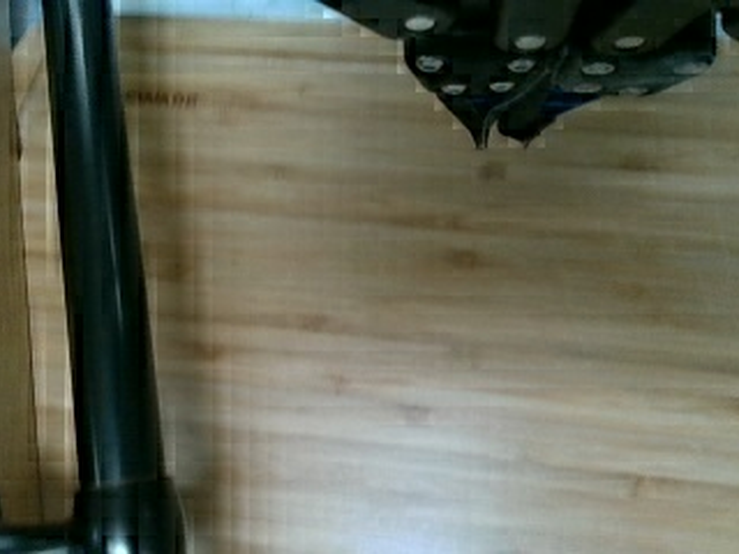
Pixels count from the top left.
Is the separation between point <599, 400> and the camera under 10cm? no
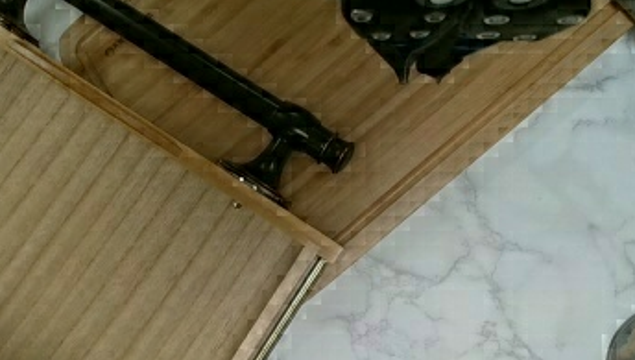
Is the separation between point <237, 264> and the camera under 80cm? yes
